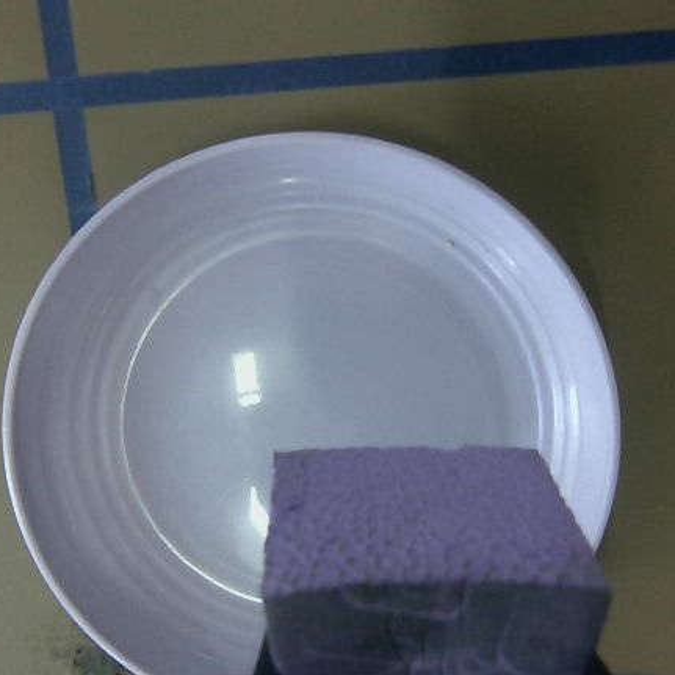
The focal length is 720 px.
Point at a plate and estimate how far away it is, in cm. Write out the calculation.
Pixel: (285, 290)
Edges: (13, 497), (574, 279)
Size in pixels = √((574 - 13)² + (497 - 279)²) = 602 px
Actual size ≈ 19.2 cm
Distance from the camera = focal length · actual size / size in pixels = 720 · 19.2 / 602 = 23.0 cm
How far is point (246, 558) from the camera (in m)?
0.262
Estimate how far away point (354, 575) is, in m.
0.116
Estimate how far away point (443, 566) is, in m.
0.117
